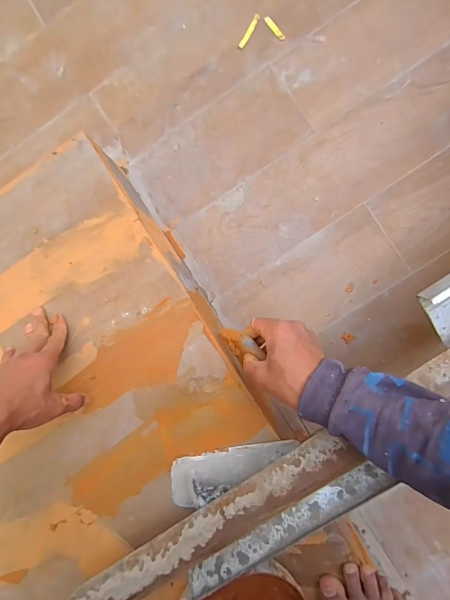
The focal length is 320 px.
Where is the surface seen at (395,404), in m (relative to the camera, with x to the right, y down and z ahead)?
(0.148, 0.091, 0.282)

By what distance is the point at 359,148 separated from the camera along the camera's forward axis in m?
0.56

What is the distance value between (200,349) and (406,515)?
0.48 metres

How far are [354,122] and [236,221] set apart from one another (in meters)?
0.27

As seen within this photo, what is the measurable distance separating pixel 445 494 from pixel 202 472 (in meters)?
0.29

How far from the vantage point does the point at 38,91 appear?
609mm

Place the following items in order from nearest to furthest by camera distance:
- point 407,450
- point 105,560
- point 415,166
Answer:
point 407,450 → point 105,560 → point 415,166

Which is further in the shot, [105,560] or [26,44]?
[26,44]

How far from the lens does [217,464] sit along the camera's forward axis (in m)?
0.44

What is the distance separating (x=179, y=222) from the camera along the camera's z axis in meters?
0.59

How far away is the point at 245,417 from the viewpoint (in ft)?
1.44

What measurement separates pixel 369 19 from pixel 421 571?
964 millimetres

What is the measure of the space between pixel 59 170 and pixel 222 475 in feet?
1.57

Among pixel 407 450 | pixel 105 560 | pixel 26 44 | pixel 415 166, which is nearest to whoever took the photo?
pixel 407 450

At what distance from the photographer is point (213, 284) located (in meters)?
0.59

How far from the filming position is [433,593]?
56.1 centimetres

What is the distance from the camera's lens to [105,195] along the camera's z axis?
45.3 centimetres

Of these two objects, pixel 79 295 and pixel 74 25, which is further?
pixel 74 25

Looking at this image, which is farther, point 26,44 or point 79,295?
point 26,44

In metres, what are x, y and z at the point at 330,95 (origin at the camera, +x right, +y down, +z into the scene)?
(0.186, -0.359, 0.567)

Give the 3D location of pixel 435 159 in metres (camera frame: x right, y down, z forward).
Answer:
(0.360, -0.240, 0.553)

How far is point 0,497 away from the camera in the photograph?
1.516 feet

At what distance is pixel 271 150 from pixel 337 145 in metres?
0.11
